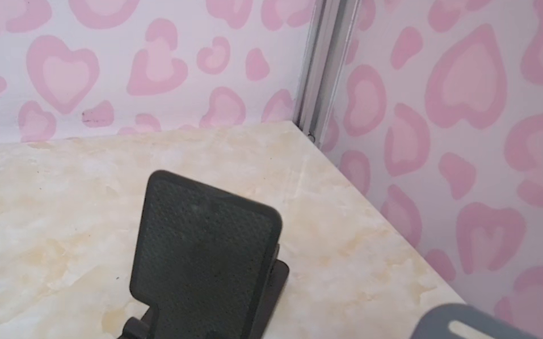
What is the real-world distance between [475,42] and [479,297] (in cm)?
19.3

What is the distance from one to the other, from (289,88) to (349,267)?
0.909ft

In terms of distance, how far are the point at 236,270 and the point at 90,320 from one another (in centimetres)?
11.4

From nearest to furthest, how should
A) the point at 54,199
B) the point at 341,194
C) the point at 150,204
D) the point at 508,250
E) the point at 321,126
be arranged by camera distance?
the point at 150,204, the point at 54,199, the point at 508,250, the point at 341,194, the point at 321,126

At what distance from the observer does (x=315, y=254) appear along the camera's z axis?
0.997 feet

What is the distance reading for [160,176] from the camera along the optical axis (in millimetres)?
178

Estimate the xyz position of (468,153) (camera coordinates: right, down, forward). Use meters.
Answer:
(0.157, -0.008, 0.364)

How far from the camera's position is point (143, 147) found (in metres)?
0.395

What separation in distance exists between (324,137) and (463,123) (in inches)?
7.46

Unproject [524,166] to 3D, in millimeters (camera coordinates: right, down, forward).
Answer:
(177, 3, 326)

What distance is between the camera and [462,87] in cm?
36.8

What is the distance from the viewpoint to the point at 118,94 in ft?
1.400

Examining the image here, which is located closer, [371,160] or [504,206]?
[504,206]

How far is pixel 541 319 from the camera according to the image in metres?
0.314

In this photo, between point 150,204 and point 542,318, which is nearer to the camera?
point 150,204

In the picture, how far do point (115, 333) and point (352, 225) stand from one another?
0.213 m

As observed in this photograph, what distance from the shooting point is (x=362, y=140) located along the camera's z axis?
47.4cm

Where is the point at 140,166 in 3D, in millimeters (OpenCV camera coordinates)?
(-130, -2, 364)

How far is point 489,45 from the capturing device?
0.350m

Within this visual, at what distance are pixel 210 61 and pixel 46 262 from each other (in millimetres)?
291

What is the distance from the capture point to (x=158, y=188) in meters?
0.178

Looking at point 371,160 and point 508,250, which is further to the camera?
point 371,160

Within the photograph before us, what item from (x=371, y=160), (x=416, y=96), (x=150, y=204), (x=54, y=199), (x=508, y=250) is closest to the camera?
(x=150, y=204)
